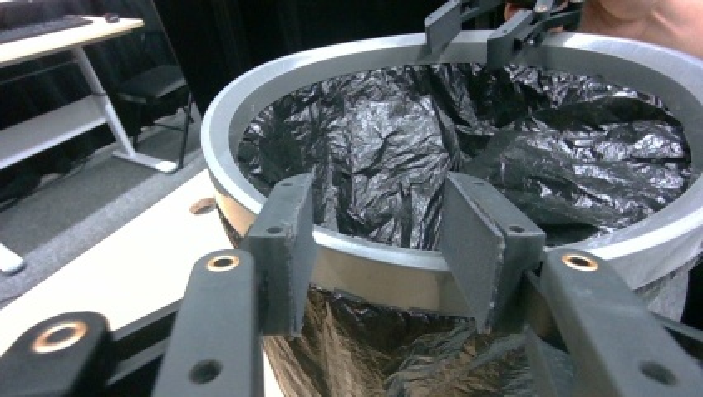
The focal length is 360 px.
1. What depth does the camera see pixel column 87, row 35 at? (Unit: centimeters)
Estimated at 153.4 centimeters.
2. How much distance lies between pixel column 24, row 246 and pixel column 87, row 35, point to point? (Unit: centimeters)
About 95.0 centimeters, straight-line.
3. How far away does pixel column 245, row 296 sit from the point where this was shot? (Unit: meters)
Approximately 0.061 meters.
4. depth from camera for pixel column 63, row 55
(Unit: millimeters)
1821 millimeters from the camera.
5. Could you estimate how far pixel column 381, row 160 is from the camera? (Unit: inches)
About 11.2 inches.
